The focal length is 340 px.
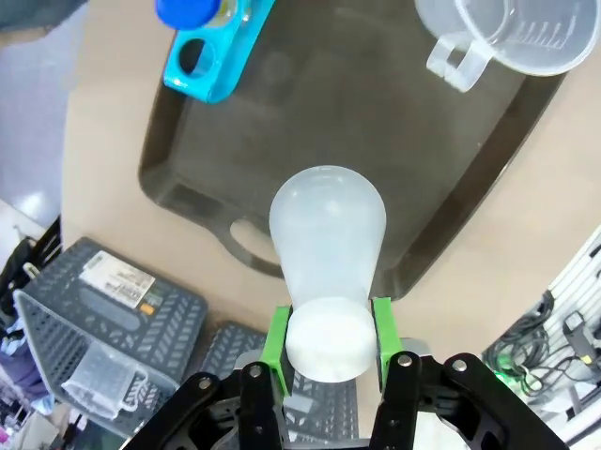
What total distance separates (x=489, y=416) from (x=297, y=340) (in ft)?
0.242

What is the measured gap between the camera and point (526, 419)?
2.66 inches

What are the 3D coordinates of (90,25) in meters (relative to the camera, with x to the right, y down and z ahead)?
(-0.207, -0.201, 0.244)

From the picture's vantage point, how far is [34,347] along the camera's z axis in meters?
0.343

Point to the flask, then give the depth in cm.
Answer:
[328,242], 16.9 cm

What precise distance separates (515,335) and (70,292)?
702 millimetres

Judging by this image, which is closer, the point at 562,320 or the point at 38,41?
the point at 562,320

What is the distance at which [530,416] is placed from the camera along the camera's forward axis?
0.068 meters

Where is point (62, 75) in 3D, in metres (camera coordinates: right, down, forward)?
(-1.080, -0.700, 1.149)

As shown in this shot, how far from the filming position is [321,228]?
0.583 feet

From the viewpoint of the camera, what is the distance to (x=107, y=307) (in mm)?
326

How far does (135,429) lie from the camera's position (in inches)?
18.34

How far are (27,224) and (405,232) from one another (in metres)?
2.229

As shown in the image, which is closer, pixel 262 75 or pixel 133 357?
pixel 262 75

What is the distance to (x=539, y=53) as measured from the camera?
0.472ft

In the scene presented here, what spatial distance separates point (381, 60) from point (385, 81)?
0.057 ft

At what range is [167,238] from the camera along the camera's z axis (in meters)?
0.368

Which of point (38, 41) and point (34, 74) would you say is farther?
point (34, 74)
